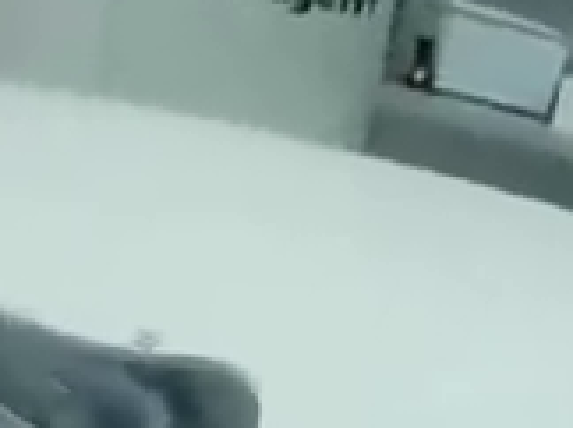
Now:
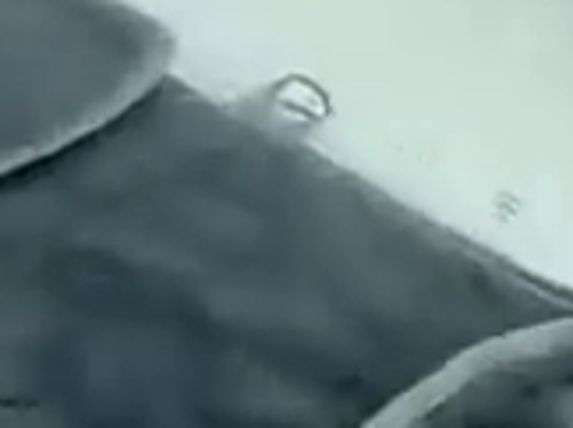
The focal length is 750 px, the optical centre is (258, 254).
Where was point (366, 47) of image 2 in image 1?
[50, 244]
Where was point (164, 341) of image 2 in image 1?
out of view
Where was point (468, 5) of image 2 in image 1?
[163, 180]
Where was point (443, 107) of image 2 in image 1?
[109, 275]
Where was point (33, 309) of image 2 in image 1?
out of view
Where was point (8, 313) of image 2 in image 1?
out of view
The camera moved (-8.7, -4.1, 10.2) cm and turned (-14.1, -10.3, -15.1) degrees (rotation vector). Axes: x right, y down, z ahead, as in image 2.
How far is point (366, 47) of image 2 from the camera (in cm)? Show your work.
Same point in image 1: (50, 244)
Lens distortion: too large to triangulate
Estimated depth ≈ 38.6 cm
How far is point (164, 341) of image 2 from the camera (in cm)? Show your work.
Same point in image 1: out of view, so can't triangulate
Estimated depth ≈ 17.7 cm
